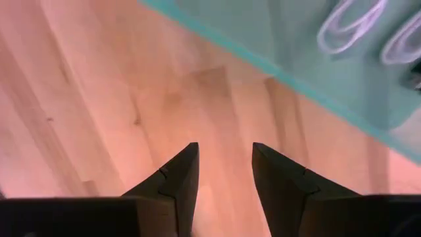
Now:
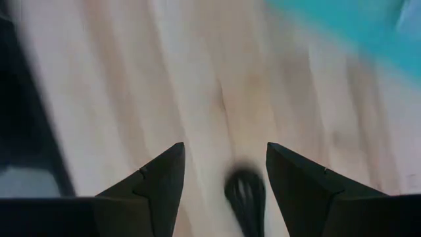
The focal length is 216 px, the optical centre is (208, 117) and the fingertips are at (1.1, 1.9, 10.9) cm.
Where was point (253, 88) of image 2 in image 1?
[170, 106]
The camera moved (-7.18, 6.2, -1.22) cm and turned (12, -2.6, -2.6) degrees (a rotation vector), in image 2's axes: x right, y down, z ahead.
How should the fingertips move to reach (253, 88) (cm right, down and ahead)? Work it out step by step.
Match in image 1: (170, 106)
Lens distortion: small
Corrected for the turn = (170, 106) rotated by (-12, 2.6, 2.6) degrees = (179, 150)
Parallax in x = 179 − 253 = -74 px
Pixels from centre = 179 − 208 = -29 px
Depth = (focal length × move right − pixels from centre × move ahead) ÷ parallax = (216 × (-7.18) − (-29) × (-1.22)) ÷ (-74) = (-1550.88 − 35.38) ÷ (-74) = -1586.26 ÷ (-74) = 21.4 cm
Right of the camera = (x − centre x) × depth ÷ focal length = (253 − 208) × 21.4 ÷ 216 = 4.5 cm
Down from the camera = (y − centre y) × depth ÷ focal length = (88 − 117) × 21.4 ÷ 216 = -2.9 cm
From the fingertips = (right, down, depth) − fingertips = (4.5, -2.9, 21.4) − (1.1, 1.9, 10.9) = (3.4, -4.8, 10.5) cm
Between the fingers? no
